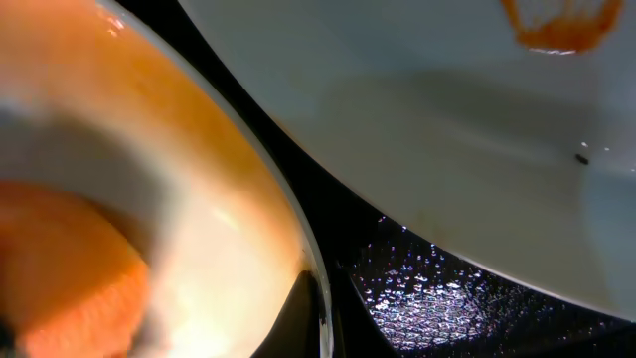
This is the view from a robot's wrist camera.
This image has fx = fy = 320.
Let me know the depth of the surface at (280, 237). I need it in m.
About 0.095 m
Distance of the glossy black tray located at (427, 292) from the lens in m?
About 0.098 m
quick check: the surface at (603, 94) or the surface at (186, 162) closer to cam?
The surface at (603, 94)
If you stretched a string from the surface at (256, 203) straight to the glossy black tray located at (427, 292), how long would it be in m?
About 0.059 m
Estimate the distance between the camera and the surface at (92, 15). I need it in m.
About 0.073 m
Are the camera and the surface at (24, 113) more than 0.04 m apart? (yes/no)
Yes
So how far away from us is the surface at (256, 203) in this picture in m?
About 0.092 m
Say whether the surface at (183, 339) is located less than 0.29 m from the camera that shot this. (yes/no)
Yes
